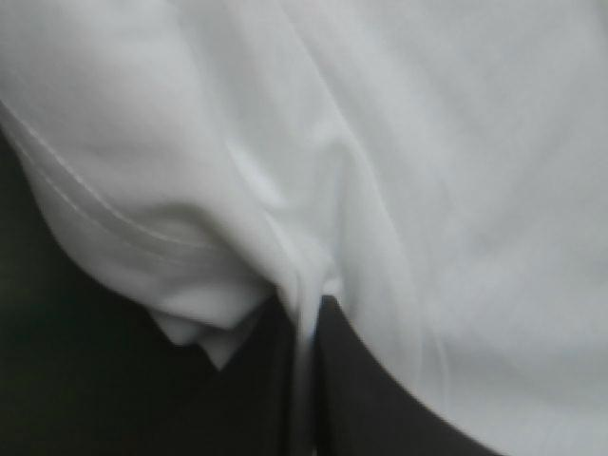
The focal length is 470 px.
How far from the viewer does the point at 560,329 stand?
0.15 m

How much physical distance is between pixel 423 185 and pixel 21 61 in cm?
10.3

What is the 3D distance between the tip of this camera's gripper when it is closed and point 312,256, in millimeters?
18

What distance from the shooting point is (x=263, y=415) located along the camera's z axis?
0.222ft

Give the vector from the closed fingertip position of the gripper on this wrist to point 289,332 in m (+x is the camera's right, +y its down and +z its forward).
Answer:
(-0.004, -0.005, -0.024)

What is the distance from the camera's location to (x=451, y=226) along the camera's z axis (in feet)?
0.45

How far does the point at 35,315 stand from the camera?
0.11 m

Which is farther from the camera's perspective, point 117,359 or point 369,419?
point 117,359

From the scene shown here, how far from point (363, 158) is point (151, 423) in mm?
87

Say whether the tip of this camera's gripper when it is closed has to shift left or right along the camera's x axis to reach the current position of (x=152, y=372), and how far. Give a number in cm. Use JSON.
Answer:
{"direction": "left", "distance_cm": 3.9}

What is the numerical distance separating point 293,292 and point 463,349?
63 mm

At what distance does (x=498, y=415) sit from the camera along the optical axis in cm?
14.8

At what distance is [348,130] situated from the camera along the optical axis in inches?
4.94

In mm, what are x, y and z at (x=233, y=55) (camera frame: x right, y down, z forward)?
(-16, -36, 115)

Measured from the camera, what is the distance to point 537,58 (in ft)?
0.46

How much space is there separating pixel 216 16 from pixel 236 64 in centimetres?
1.2

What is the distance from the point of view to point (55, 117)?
0.10m

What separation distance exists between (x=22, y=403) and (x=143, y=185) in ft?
0.20

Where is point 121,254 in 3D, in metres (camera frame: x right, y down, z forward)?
(-0.042, 0.012, 0.110)

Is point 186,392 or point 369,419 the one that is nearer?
point 369,419

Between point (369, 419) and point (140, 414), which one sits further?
point (140, 414)

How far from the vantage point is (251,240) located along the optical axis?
0.11 metres

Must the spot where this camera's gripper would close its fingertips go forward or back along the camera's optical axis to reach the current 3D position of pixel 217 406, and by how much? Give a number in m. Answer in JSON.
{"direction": "back", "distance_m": 0.050}

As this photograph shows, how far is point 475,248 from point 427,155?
33 millimetres

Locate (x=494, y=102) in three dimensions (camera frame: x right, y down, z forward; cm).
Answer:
(5.6, -3.0, 13.8)
